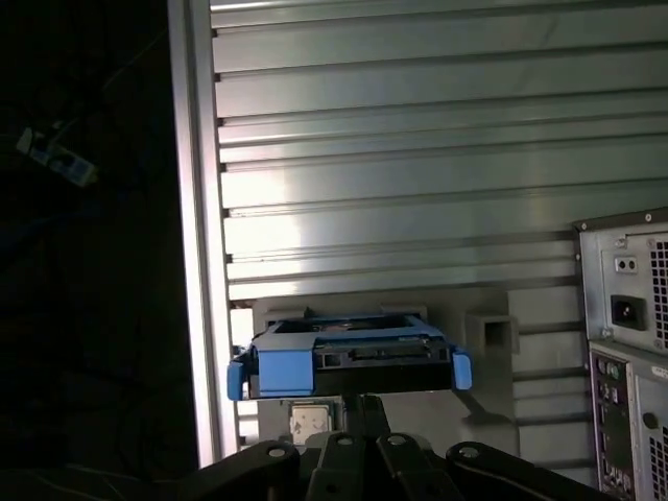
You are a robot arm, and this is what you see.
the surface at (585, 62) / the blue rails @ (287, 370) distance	36.2 centimeters
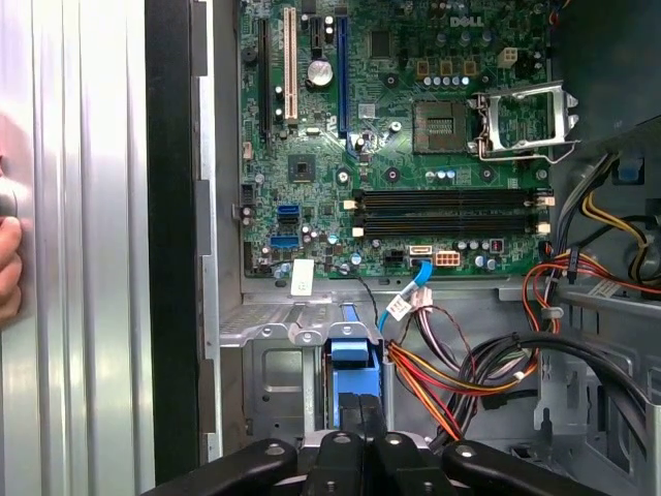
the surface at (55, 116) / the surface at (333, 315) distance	30.4 centimeters
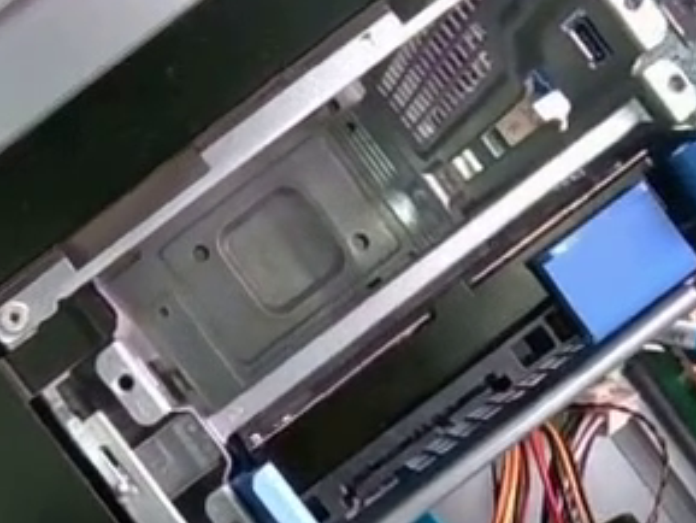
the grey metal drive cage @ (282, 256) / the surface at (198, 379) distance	5.4 centimeters
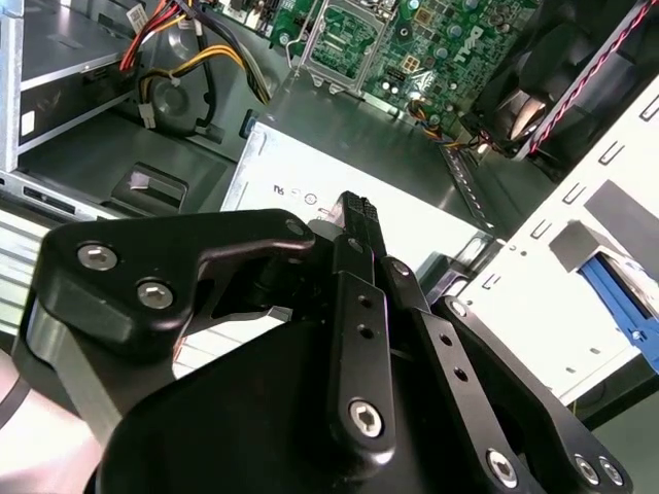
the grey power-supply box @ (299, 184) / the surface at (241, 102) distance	16.2 centimeters
